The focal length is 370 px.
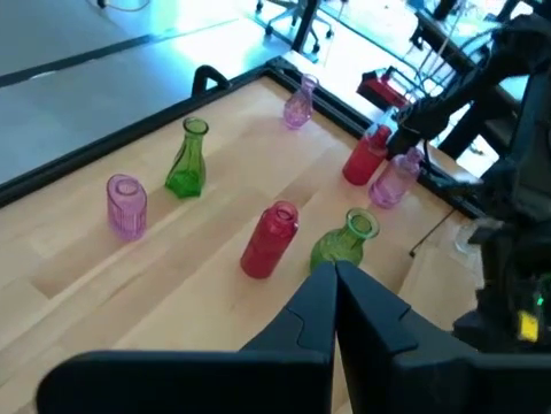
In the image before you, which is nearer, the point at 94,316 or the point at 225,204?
the point at 94,316

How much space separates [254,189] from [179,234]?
0.162m

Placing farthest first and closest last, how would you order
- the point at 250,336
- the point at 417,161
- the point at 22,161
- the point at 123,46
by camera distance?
the point at 123,46 > the point at 22,161 > the point at 417,161 > the point at 250,336

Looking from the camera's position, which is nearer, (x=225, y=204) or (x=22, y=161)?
(x=225, y=204)

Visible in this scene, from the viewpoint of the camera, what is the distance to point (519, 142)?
428mm

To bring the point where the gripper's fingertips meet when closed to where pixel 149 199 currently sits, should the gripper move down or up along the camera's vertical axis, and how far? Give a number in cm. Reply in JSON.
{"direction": "up", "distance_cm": 3.1}

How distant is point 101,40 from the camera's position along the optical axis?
7.184 feet

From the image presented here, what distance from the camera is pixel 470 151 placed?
1168mm

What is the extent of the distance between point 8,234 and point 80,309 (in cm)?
14.1

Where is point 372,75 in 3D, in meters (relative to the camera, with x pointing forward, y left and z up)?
(2.197, -0.582, 0.787)

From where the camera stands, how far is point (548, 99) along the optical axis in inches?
16.63

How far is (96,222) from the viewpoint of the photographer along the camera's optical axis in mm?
532

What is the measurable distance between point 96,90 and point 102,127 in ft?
0.901

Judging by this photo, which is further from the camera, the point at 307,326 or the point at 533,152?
the point at 533,152

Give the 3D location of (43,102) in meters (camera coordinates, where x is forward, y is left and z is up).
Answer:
(1.767, 1.070, 0.479)

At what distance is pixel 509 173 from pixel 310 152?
0.420 meters

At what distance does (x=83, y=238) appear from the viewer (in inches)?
20.12

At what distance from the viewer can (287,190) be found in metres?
0.688

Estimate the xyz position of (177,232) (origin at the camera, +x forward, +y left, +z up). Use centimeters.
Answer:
(56.2, 14.5, -3.9)

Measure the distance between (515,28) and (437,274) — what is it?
0.384 m

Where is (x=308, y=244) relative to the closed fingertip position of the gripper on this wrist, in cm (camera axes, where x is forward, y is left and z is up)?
(51.3, -3.9, -4.3)

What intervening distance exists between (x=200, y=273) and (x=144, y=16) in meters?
2.476

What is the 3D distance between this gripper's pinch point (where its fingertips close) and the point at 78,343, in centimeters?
42.5

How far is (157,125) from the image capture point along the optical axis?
680 mm

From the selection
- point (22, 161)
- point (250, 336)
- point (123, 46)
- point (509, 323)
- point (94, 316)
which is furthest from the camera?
point (123, 46)

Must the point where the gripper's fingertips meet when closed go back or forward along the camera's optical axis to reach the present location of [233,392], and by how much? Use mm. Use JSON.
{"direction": "back", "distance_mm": 73}

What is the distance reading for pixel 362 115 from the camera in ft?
2.944
